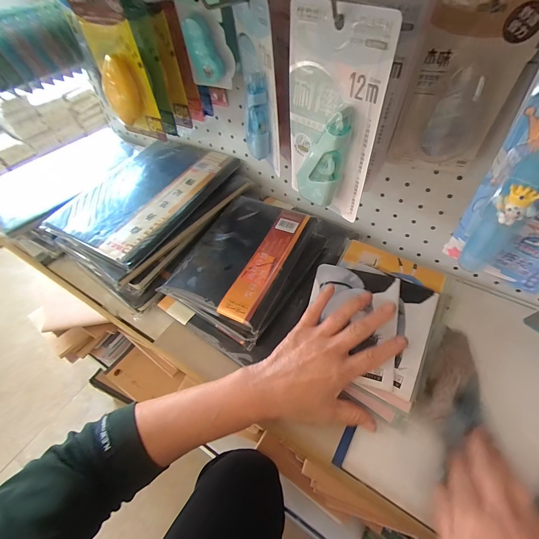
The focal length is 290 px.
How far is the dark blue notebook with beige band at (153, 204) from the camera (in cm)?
42.8
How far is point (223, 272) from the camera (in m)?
0.371
